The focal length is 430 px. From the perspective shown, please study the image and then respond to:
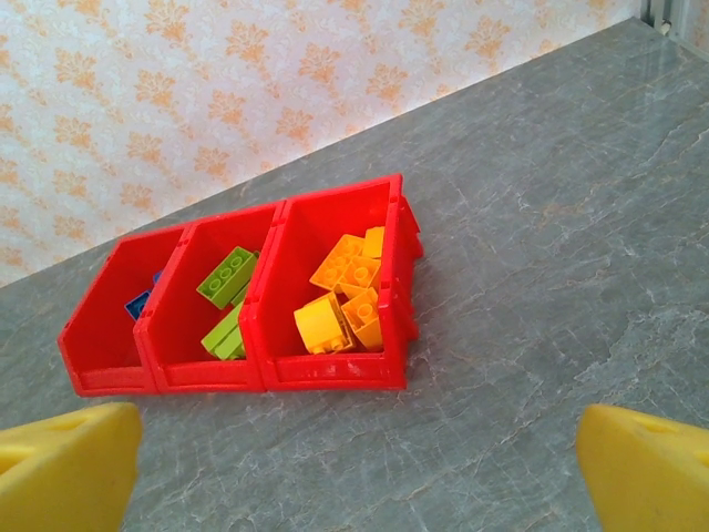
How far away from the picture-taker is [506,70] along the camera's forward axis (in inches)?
22.85

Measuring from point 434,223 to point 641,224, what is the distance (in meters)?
0.179

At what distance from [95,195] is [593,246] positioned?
0.698 m

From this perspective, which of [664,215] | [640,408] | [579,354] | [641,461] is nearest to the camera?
[641,461]

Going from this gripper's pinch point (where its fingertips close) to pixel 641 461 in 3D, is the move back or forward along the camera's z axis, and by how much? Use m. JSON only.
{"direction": "back", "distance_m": 0.019}

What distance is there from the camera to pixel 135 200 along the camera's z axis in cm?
69.3

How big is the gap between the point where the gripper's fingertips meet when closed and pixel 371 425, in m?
0.259

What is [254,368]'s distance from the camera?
351 millimetres

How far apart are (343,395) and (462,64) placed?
0.465 meters

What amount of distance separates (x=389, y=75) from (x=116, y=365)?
1.634 feet

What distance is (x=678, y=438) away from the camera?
74 mm

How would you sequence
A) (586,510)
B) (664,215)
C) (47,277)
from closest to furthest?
(586,510) → (664,215) → (47,277)

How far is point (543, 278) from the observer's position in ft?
1.166

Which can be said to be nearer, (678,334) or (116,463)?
(116,463)

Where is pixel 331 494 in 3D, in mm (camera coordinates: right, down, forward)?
(-20, 170, 314)

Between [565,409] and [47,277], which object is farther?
[47,277]

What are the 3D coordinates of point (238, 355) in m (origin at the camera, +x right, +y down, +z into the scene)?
(-0.110, 0.085, 0.396)

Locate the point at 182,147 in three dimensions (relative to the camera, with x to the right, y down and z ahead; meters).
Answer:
(-0.261, -0.169, 0.636)

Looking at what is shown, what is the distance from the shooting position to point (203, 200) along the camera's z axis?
0.666 m

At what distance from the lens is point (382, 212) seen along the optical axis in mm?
409

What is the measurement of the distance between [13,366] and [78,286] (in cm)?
13.3

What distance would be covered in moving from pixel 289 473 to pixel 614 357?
0.255 meters

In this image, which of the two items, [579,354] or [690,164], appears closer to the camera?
[579,354]

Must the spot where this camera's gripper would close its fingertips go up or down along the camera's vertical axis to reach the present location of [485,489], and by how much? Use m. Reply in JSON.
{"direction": "down", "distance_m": 0.111}

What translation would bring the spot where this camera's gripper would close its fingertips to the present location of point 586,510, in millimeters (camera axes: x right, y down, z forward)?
(133, 110, 158)

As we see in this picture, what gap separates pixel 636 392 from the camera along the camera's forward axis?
278mm

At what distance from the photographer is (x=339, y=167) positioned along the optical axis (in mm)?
575
